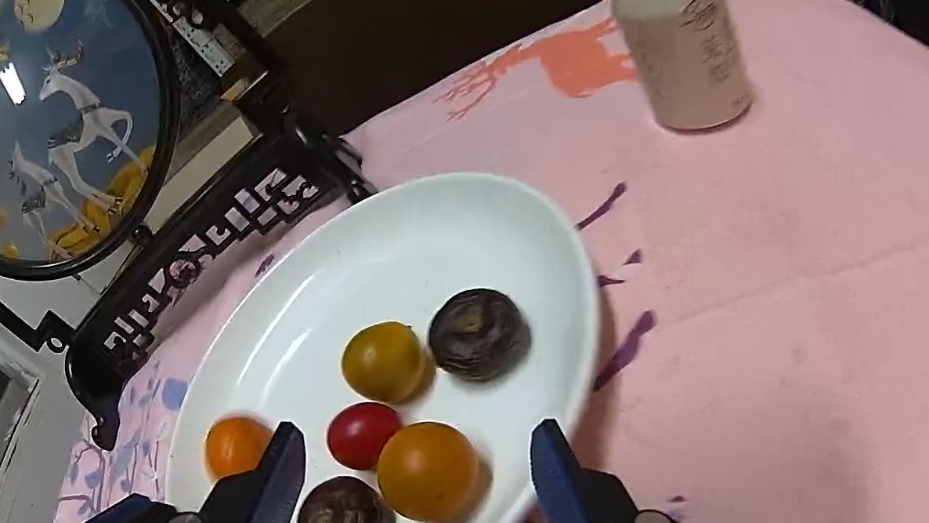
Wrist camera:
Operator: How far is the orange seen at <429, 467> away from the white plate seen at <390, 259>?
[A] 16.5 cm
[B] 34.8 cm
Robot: A
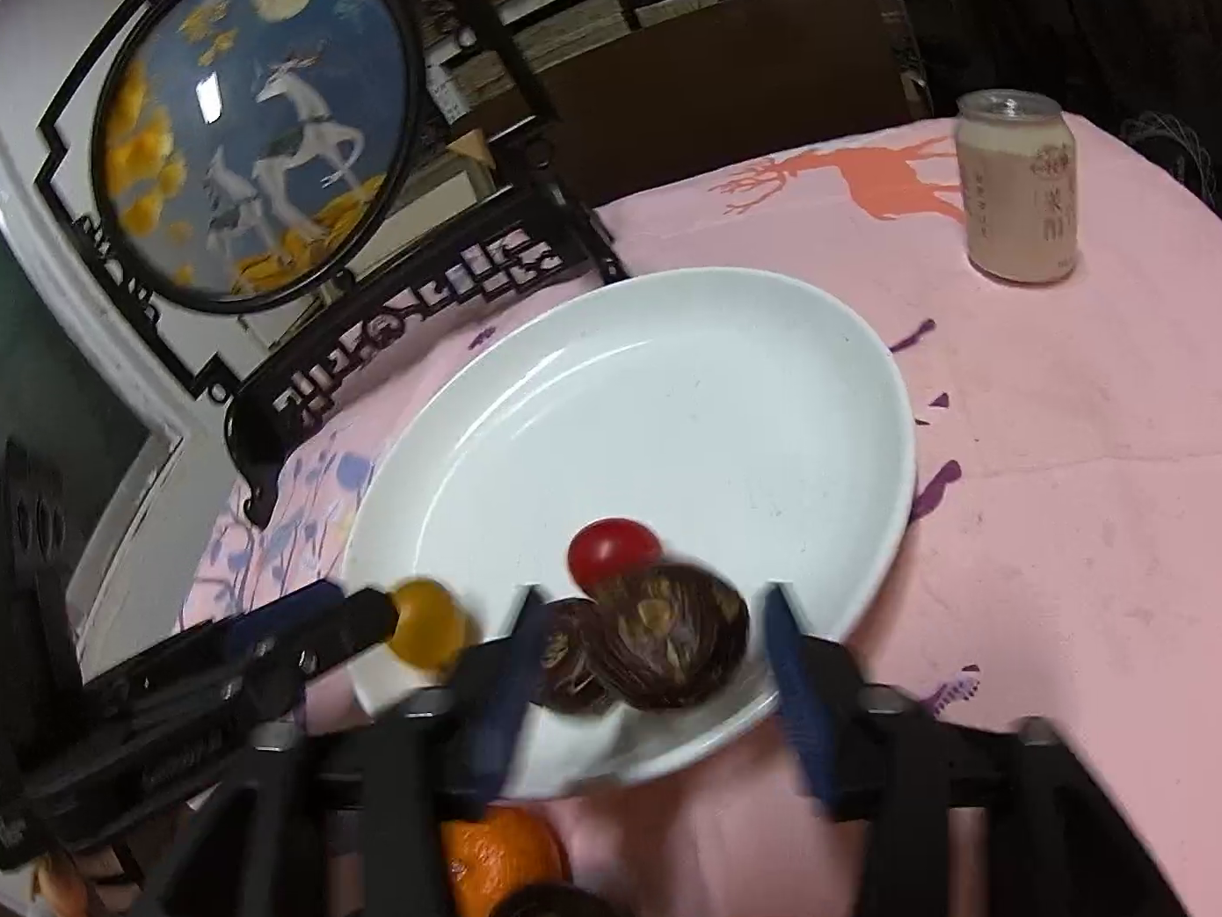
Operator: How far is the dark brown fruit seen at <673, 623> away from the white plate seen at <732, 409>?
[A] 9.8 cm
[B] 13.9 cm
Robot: B
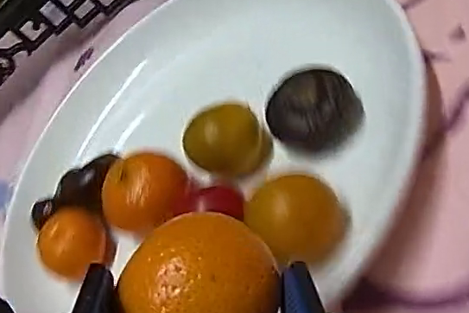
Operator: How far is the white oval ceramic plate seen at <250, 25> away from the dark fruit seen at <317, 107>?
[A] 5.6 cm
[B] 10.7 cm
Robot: B
